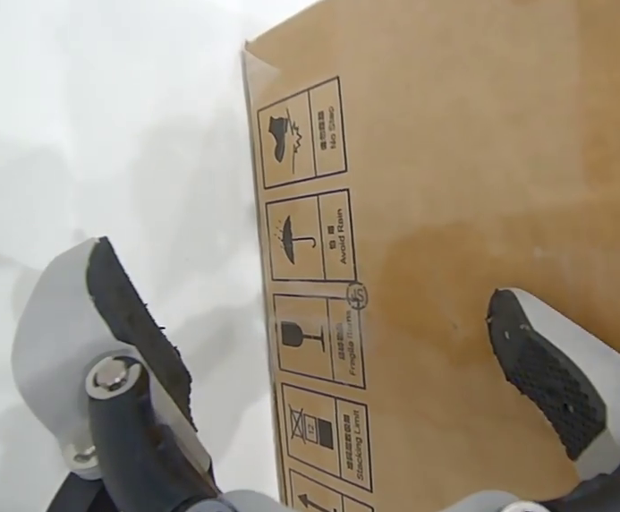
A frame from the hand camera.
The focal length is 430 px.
Give me the depth of the spot at pixel (x=16, y=117). Answer: 50.9 centimeters.
How far back from the lens is the spot at pixel (x=59, y=187)? Answer: 53.3 centimeters.
Estimate depth: the spot at pixel (x=42, y=67). Answer: 52.7 centimeters.
Measure the spot at pixel (x=59, y=187) to the spot at pixel (x=80, y=28), straight line. Answer: 20.4 centimeters.
Compute the norm of the vector from the spot at pixel (x=151, y=31) to the spot at pixel (x=16, y=117). Answer: 21.6 centimeters.
I'd like the distance from the camera to the spot at pixel (x=151, y=31). Answer: 61.2 centimeters.
How far does the spot at pixel (x=9, y=105) lie from the point of view of this shot? Answer: 50.5 centimeters.
